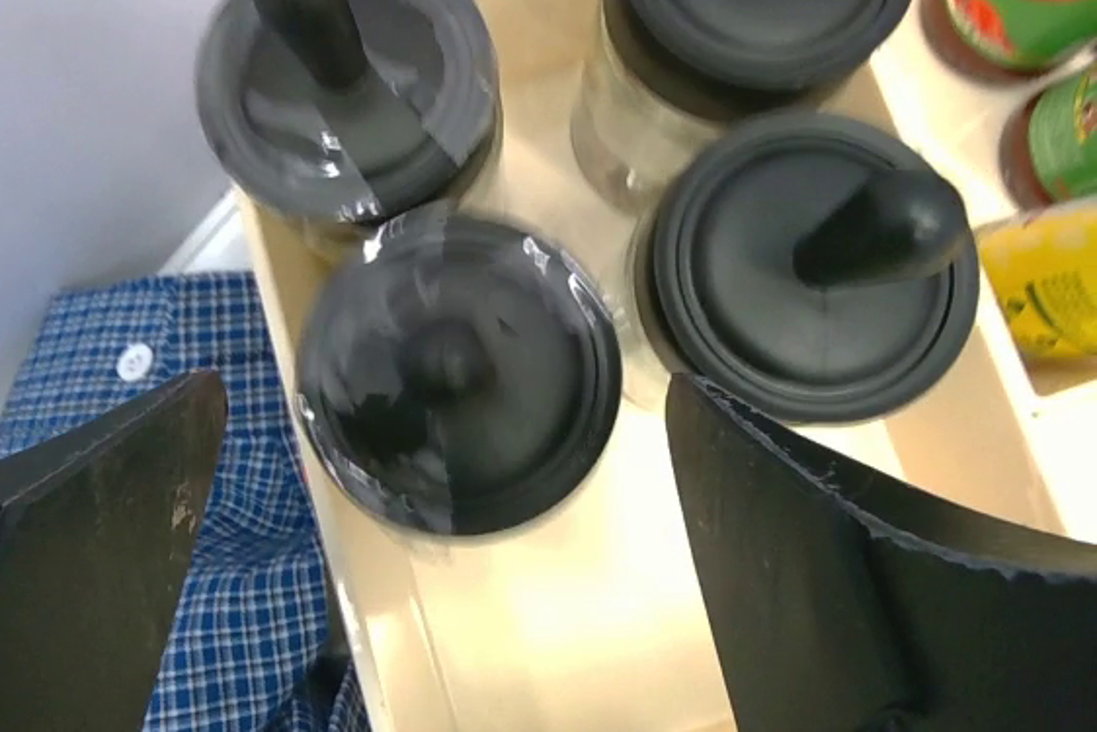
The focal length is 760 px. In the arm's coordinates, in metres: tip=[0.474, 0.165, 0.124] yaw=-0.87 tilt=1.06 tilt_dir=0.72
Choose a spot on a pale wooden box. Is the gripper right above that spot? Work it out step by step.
Pale wooden box: pixel (529, 633)
Where the gripper would land: (442, 395)
Error right in the image: about 0.021 m
Error up in the image: about -0.067 m
Image right, in the arm's axes = (cos(yaw), sin(yaw)) = (cos(-0.87), sin(-0.87)) = (0.645, -0.764)
Image up, in the arm's axes = (-sin(yaw), cos(yaw)) = (0.764, 0.645)
Move = error right * image right + error up * image up = 0.021 * (0.645, -0.764) + (-0.067) * (0.764, 0.645) = (-0.038, -0.059) m
Target = tip + move = (0.474, 0.165) + (-0.038, -0.059) = (0.436, 0.106) m
Length of the move = sqrt((-0.038)^2 + (-0.059)^2) = 0.070 m
Lined up (within 0.02 m)? 0.070 >= 0.02, so no
